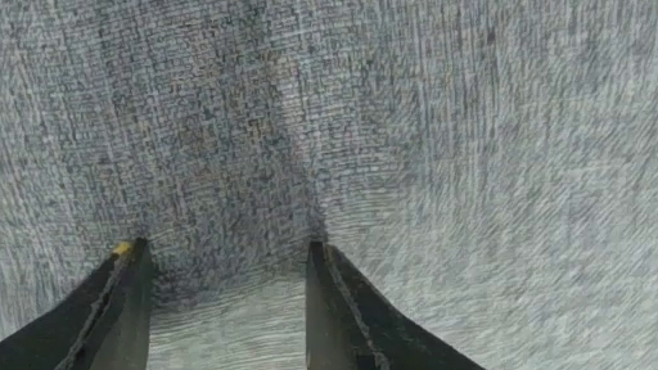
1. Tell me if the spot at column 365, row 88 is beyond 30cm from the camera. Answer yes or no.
no
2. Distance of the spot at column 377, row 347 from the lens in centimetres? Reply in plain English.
I'd estimate 9.9cm.
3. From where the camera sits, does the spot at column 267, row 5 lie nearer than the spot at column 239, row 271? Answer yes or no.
yes
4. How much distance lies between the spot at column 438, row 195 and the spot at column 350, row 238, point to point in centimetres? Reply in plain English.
Somewhere around 1.8cm.
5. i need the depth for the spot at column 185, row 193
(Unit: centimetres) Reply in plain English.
That's 14.5cm.
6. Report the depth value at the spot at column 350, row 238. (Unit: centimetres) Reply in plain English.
It's roughly 15.5cm from the lens.
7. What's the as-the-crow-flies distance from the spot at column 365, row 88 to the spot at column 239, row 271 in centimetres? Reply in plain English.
Just about 4.2cm.
